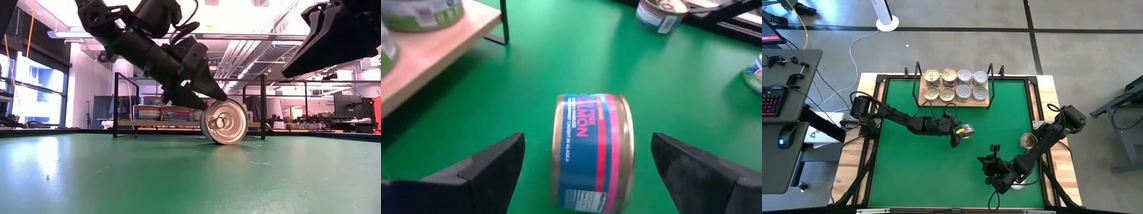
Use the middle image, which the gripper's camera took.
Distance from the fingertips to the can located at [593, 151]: 0.010 m.
